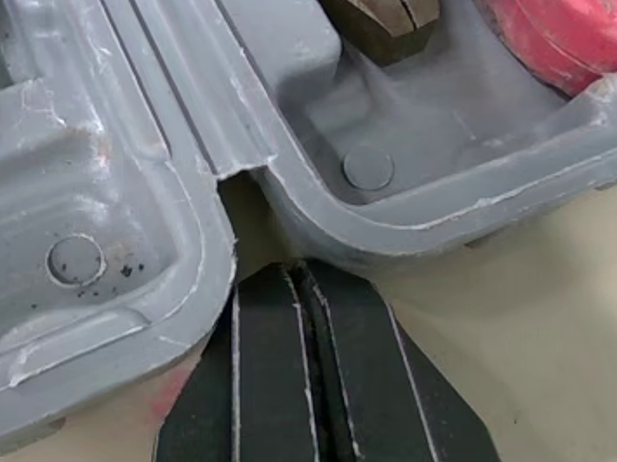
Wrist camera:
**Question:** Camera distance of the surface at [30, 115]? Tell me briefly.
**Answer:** The distance between the lens and the surface at [30, 115] is 0.10 metres.

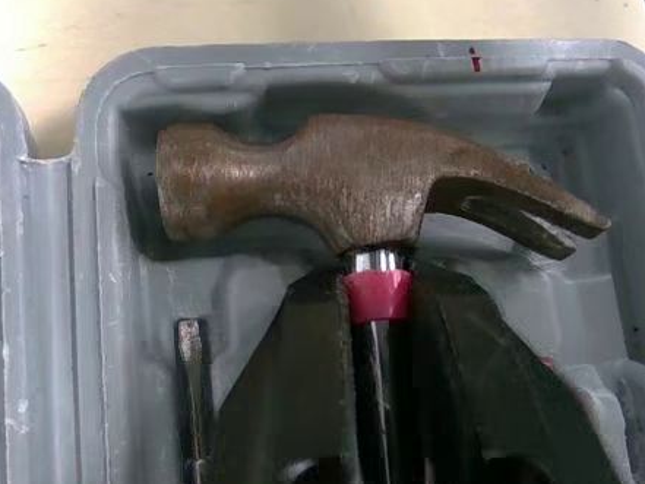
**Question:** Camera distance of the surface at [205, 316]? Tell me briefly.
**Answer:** The distance between the lens and the surface at [205, 316] is 0.11 metres.

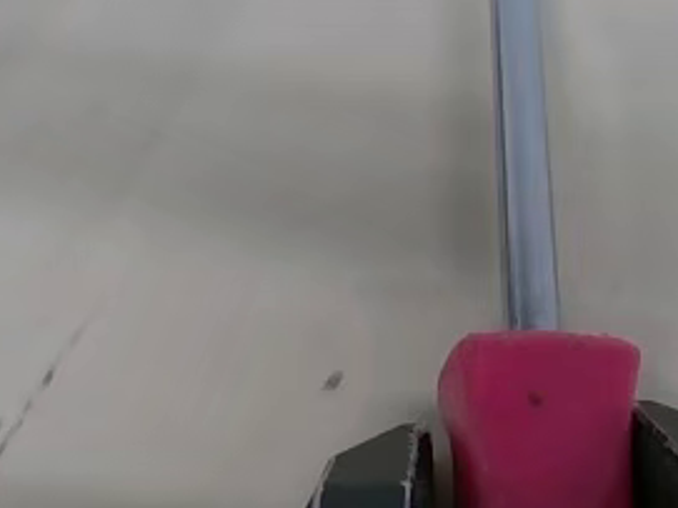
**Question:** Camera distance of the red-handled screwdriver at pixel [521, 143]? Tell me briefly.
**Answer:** The distance between the lens and the red-handled screwdriver at pixel [521, 143] is 0.12 metres.

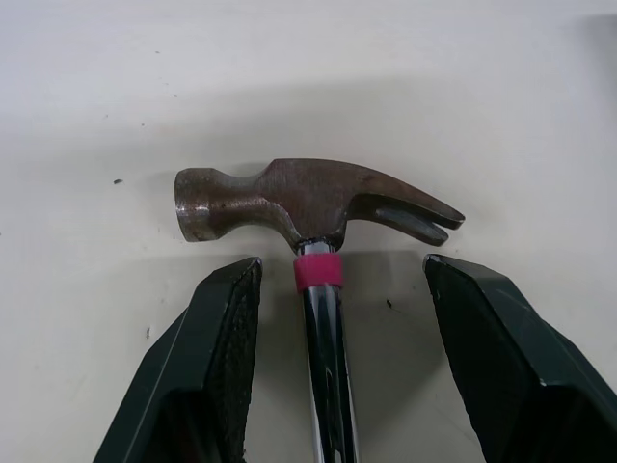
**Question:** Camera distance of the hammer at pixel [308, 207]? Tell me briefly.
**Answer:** The distance between the lens and the hammer at pixel [308, 207] is 0.10 metres.

